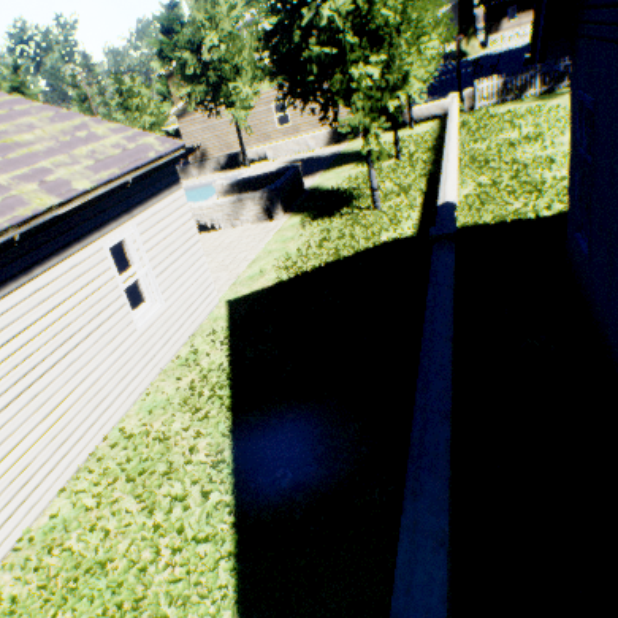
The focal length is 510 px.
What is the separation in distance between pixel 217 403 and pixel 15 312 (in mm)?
3219

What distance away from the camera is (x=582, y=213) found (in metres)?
8.38

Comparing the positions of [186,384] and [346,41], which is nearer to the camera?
[186,384]

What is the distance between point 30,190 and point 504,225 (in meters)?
9.48

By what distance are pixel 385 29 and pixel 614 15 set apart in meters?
8.29

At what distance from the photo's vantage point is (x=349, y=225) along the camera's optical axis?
47.8 ft

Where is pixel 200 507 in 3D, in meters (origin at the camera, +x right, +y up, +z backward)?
(-1.31, -2.37, -5.74)

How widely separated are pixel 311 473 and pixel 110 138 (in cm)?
686

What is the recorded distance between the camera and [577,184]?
827cm

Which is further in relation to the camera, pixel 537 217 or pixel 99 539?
pixel 537 217

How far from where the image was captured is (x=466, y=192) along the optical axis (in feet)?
49.1

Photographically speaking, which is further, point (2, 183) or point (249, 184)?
point (249, 184)

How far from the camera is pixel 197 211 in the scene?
58.3 ft

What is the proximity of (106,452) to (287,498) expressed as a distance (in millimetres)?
3164

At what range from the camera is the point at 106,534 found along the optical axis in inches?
218

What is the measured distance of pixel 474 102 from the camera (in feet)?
97.2

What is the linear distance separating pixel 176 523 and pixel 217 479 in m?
0.82

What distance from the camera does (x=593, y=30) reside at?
6.83 metres

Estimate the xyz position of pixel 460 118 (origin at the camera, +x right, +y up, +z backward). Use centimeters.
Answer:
(682, 884, -2597)

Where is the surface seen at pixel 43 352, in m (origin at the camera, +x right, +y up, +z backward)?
(-3.64, -0.59, -6.46)

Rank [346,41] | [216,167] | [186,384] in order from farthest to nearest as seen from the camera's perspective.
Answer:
[216,167] → [346,41] → [186,384]

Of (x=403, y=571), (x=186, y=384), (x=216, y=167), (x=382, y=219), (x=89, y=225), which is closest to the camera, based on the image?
(x=403, y=571)

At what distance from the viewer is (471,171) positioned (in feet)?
55.0
